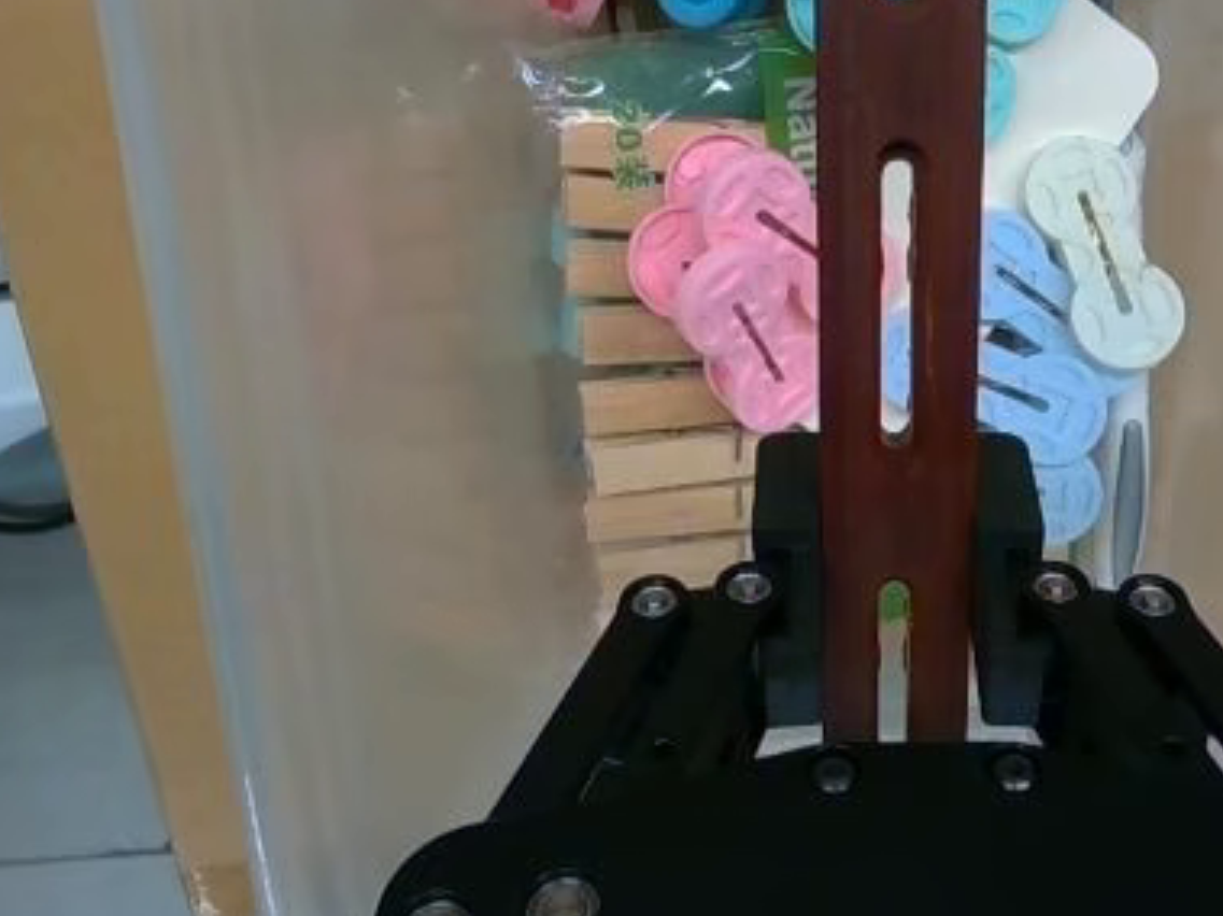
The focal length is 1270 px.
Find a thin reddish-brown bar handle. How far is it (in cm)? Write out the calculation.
Pixel: (898, 59)
Edges: (818, 153), (979, 153)
Size in the image = 979 - 818 = 161 px
Physical size ~ 1.9 cm
Distance from the camera = focal length * physical size / size in the image = 1270 * 1.9 / 161 = 15.0 cm
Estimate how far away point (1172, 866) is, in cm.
11.2
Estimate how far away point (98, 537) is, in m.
0.334
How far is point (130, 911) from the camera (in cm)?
93.1
